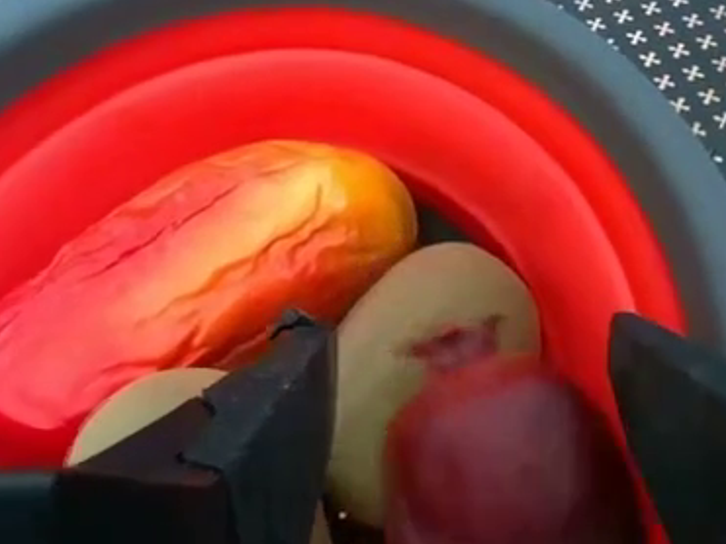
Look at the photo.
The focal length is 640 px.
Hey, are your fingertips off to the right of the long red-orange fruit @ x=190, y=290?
Yep.

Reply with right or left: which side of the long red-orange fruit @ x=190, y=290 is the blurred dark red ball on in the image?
Right.

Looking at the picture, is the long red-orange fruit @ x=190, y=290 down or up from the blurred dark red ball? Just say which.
Up.

